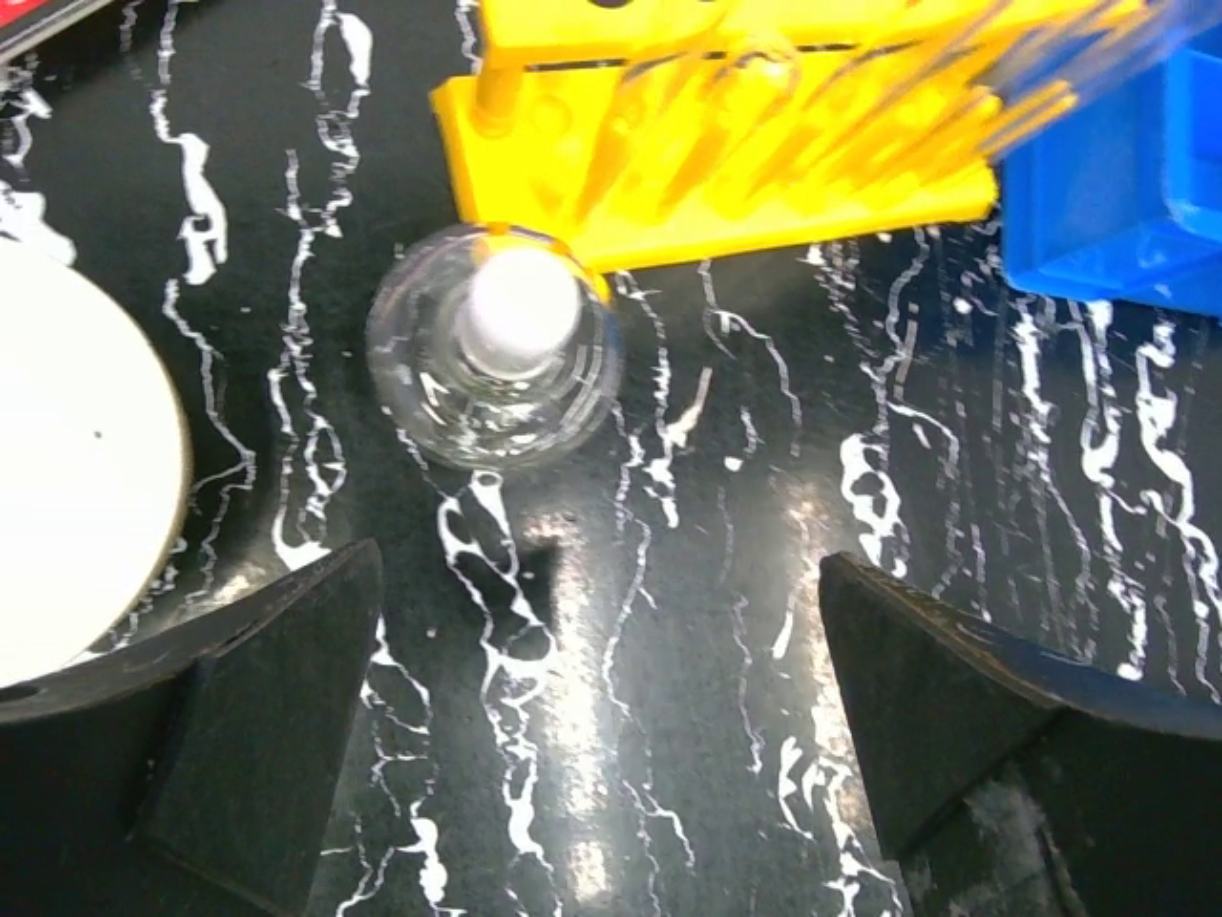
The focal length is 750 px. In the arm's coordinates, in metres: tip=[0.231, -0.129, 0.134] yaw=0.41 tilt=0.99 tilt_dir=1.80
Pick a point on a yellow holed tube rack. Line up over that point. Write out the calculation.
Yellow holed tube rack: pixel (527, 128)
Where the gripper would land: (510, 551)
Gap right in the picture ≈ -0.001 m
Gap up in the picture ≈ 0.153 m
Picture right, in the arm's axes = (cos(yaw), sin(yaw)) = (cos(0.41), sin(0.41)) = (0.917, 0.399)
Picture up, in the arm's axes = (-sin(yaw), cos(yaw)) = (-0.399, 0.917)
Move = gap right * picture right + gap up * picture up = -0.001 * (0.917, 0.399) + 0.153 * (-0.399, 0.917) = (-0.062, 0.140) m
New position = tip + move = (0.231, -0.129) + (-0.062, 0.140) = (0.169, 0.011) m
Distance to move = sqrt((-0.062)^2 + 0.140^2) = 0.153 m
Lined up to begin with (within 0.02 m)? 0.153 >= 0.02, so no
